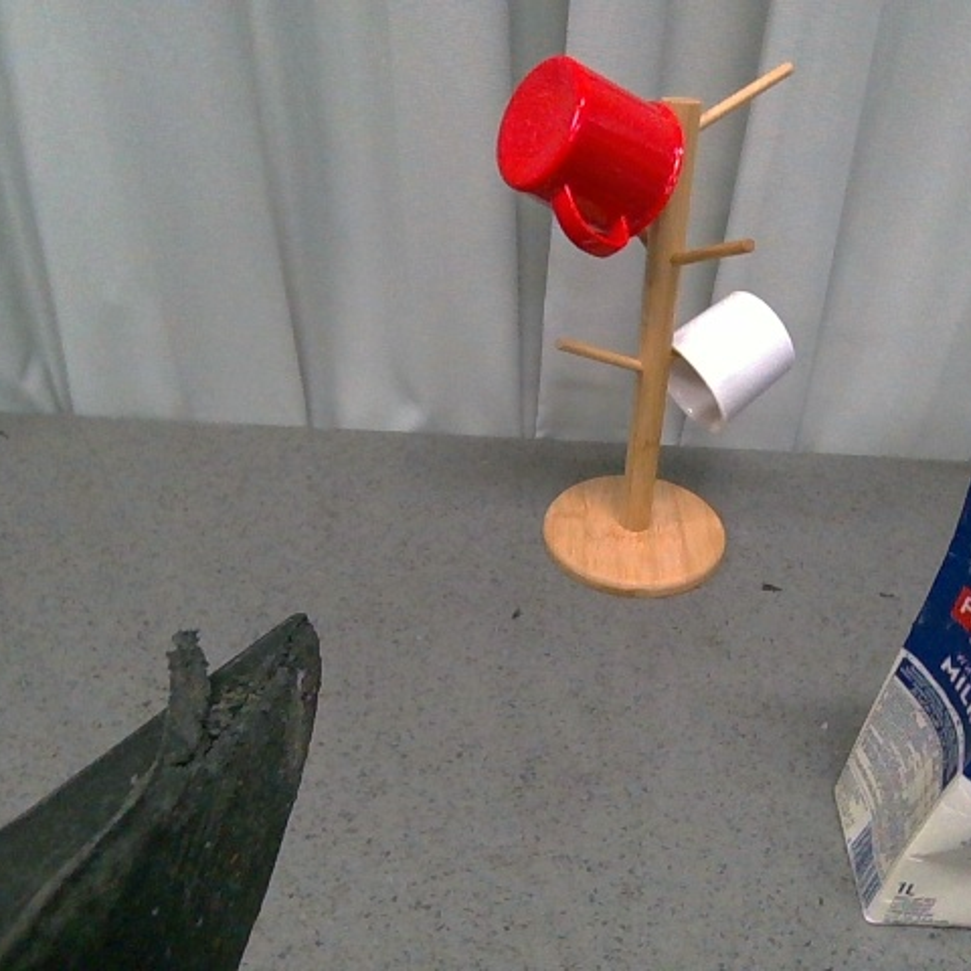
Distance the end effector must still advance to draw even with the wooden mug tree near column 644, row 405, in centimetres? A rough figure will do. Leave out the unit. 39
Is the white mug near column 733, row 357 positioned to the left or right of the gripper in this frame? right
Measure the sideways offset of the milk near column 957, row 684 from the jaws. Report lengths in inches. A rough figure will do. right: 6
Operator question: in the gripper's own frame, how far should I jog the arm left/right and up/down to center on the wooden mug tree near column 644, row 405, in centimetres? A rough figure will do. right: 3, down: 14
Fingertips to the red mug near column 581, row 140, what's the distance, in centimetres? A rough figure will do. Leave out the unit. 32
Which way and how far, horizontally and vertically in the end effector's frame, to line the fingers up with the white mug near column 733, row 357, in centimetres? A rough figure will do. right: 9, down: 11
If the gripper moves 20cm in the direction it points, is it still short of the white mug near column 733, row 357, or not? yes
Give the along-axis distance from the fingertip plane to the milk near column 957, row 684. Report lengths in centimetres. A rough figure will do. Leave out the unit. 16
